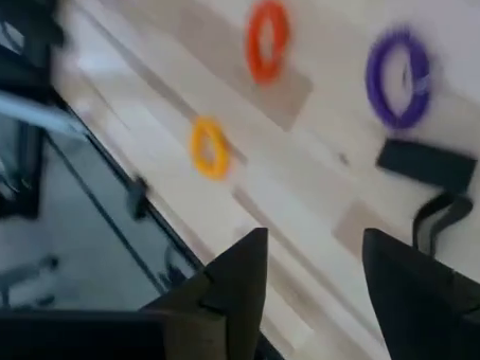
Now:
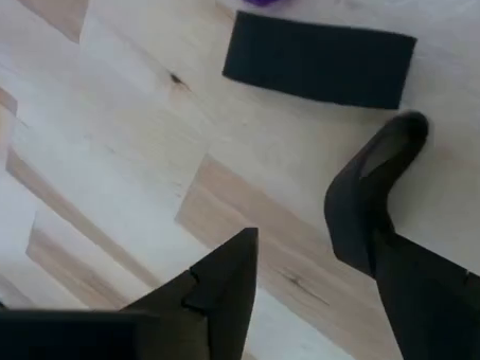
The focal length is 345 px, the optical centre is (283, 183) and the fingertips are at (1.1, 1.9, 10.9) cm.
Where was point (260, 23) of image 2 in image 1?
[400, 144]
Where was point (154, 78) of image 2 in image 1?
[330, 157]
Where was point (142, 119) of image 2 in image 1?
[320, 176]
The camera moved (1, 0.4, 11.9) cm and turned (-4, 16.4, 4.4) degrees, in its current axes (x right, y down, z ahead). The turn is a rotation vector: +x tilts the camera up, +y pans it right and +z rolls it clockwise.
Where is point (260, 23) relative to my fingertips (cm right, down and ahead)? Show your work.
Same point in image 1: (400, 144)
Lens distortion: small
Corrected for the turn = (400, 144) rotated by (4, -16.4, -4.4) degrees = (294, 117)
Parallax in y = 117 − 23 = 94 px
Pixels from centre = 117 − 183 = -66 px
Depth = (focal length × move down − pixels from centre × move ahead) ÷ parallax = (345 × 0.4 − (-66) × 11.9) ÷ 94 = (138 − (-785.4)) ÷ 94 = 923.4 ÷ 94 = 9.8 cm
Right of the camera = (x − centre x) × depth ÷ focal length = (260 − 283) × 9.8 ÷ 345 = -0.7 cm
Down from the camera = (y − centre y) × depth ÷ focal length = (23 − 183) × 9.8 ÷ 345 = -4.5 cm
From the fingertips = (right, down, depth) − fingertips = (-0.7, -4.5, 9.8) − (1.1, 1.9, 10.9) = (-1.8, -6.4, -1.1) cm
Would the fingertips close on that exact spot? no
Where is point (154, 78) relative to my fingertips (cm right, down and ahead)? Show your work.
Same point in image 1: (330, 157)
Lens distortion: small
Corrected for the turn = (330, 157) rotated by (4, -16.4, -4.4) degrees = (227, 133)
Parallax in x = 227 − 154 = 73 px
Pixels from centre = 227 − 283 = -56 px
Depth = (focal length × move right − pixels from centre × move ahead) ÷ parallax = (345 × 1 − (-56) × 11.9) ÷ 73 = (345 − (-666.4)) ÷ 73 = 1011.4 ÷ 73 = 13.9 cm
Right of the camera = (x − centre x) × depth ÷ focal length = (154 − 283) × 13.9 ÷ 345 = -5.2 cm
Down from the camera = (y − centre y) × depth ÷ focal length = (78 − 183) × 13.9 ÷ 345 = -4.2 cm
From the fingertips = (right, down, depth) − fingertips = (-5.2, -4.2, 13.9) − (1.1, 1.9, 10.9) = (-6.3, -6.1, 3.0) cm
Would the fingertips close on that exact spot? no
